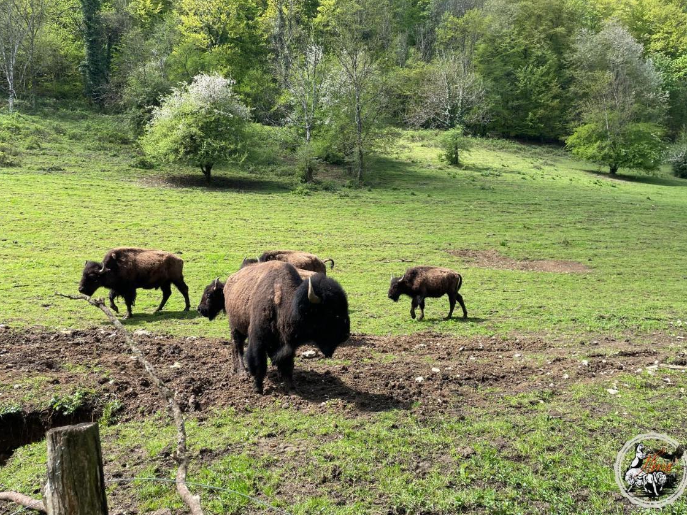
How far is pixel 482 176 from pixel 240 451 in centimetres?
4513

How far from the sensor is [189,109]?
37.8 meters

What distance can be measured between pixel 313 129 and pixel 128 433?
43463 mm

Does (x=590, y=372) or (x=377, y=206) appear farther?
(x=377, y=206)

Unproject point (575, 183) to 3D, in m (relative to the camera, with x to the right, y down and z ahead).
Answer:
(21.54, -6.94, 47.69)

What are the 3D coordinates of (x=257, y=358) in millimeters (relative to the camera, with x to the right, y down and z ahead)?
(-1362, 1604, 8171)

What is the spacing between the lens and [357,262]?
71.1 ft

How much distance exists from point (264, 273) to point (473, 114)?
6165 centimetres

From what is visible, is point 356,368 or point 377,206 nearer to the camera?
point 356,368

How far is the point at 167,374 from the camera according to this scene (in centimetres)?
871

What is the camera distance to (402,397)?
26.0 ft

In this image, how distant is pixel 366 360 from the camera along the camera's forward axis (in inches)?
394

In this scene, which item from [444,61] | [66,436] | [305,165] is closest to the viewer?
[66,436]

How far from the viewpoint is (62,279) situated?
16493 millimetres

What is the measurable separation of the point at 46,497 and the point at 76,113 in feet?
180

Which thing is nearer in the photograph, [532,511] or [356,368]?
[532,511]

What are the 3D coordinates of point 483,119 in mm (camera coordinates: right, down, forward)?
(18338, -18191, 67227)

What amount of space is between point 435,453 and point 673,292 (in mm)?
16715

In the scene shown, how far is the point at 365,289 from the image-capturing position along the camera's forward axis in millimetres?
17799

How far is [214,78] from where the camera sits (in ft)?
134

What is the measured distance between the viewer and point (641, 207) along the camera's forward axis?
38.1 meters

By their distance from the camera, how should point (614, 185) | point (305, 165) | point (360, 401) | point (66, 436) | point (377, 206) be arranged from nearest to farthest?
1. point (66, 436)
2. point (360, 401)
3. point (377, 206)
4. point (305, 165)
5. point (614, 185)

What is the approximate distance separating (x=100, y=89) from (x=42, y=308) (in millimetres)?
49850
